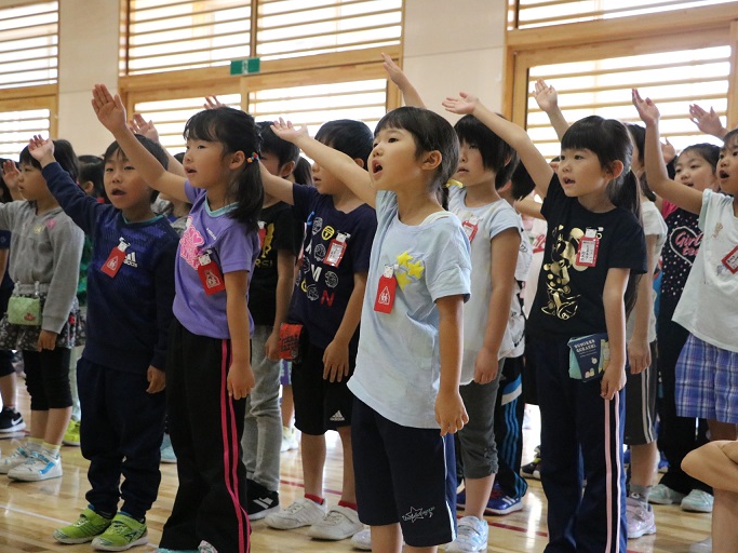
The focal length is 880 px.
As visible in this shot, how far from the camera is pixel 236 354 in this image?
2.28 meters

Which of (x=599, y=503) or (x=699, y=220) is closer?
(x=599, y=503)

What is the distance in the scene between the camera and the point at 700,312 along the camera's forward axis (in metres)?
2.90

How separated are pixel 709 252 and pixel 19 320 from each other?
2.45 m

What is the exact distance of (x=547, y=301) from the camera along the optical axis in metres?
2.35

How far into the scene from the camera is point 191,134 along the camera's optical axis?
2398mm

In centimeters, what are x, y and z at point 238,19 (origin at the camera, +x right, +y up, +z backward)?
(-99, 195, -670)

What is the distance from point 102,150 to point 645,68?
4.39 m

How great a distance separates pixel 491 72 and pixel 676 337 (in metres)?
2.60

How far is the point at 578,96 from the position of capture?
519 cm

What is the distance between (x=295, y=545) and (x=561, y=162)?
1366mm

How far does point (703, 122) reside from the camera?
3.06 m

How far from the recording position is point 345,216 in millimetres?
2661

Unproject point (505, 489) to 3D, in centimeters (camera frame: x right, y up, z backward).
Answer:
(49, -77, -316)

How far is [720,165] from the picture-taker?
2812 mm

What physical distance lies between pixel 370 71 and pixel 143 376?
383cm

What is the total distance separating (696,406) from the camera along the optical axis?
9.50 ft

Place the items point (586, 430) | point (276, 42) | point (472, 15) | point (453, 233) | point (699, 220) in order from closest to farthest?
1. point (453, 233)
2. point (586, 430)
3. point (699, 220)
4. point (472, 15)
5. point (276, 42)

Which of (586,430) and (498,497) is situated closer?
(586,430)

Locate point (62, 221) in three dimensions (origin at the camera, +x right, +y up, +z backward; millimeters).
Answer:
(-1133, 201, -3266)

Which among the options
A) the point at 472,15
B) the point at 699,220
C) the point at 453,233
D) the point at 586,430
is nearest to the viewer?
the point at 453,233

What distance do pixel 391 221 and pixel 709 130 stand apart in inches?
62.5

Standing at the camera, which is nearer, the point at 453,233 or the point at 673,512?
the point at 453,233
